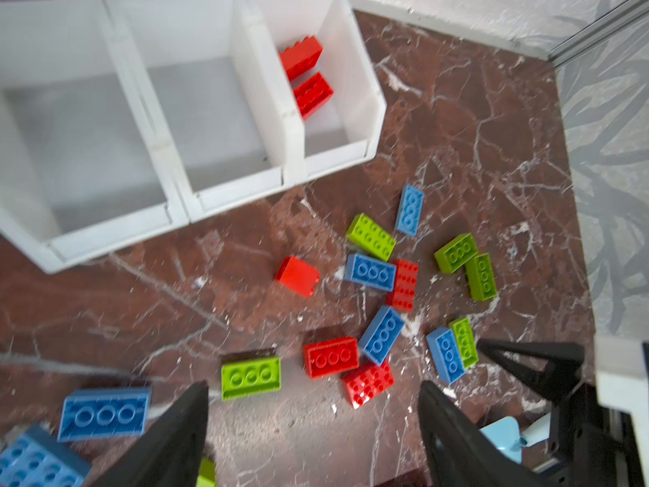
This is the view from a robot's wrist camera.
If crop_x is updated from the small red lego @ [299, 276]'s center x to the lime green brick @ [458, 251]'s center x, does the crop move toward the left or right? -> right
Sorting detections by x descending, would the lime green brick @ [458, 251] come after or before an object sitting exactly at the image centre? -> before
